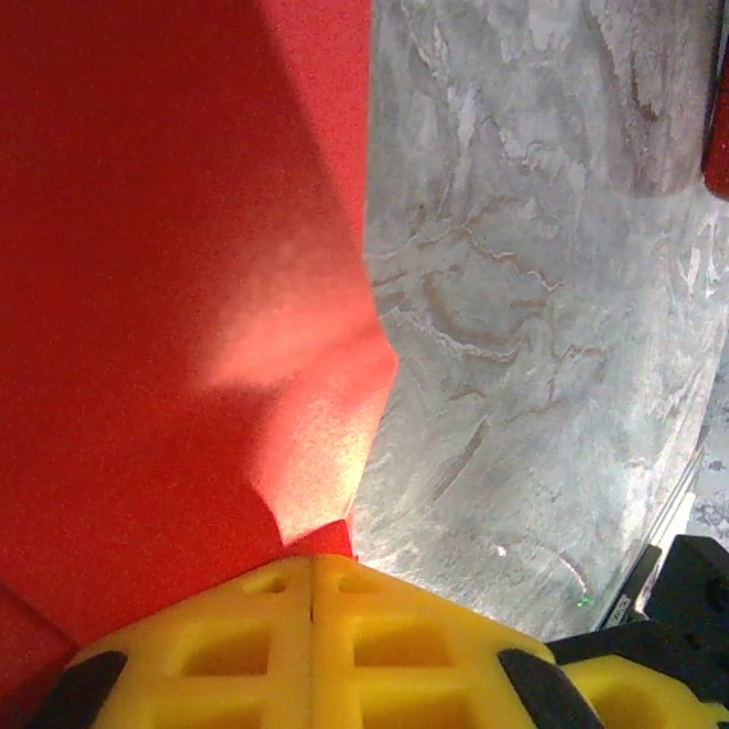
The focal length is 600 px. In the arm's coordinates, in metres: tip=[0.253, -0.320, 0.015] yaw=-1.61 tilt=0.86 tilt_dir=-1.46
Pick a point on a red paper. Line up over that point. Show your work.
Red paper: at (79, 274)
Where the gripper would land: (298, 584)
Gap right in the picture ≈ -0.031 m
Gap up in the picture ≈ 0.054 m
Picture right, in the arm's axes = (cos(yaw), sin(yaw)) = (cos(-1.61), sin(-1.61)) = (-0.039, -0.999)
Picture up, in the arm's axes = (-sin(yaw), cos(yaw)) = (0.999, -0.039)
Move = gap right · picture right + gap up · picture up = -0.031 · (-0.039, -0.999) + 0.054 · (0.999, -0.039) = (0.055, 0.029) m
Target = tip + move = (0.253, -0.320) + (0.055, 0.029) = (0.308, -0.291) m
Length of the move = √(0.055² + 0.029²) = 0.062 m
Lined up to begin with (within 0.02 m)? 0.062 ≥ 0.02, so no
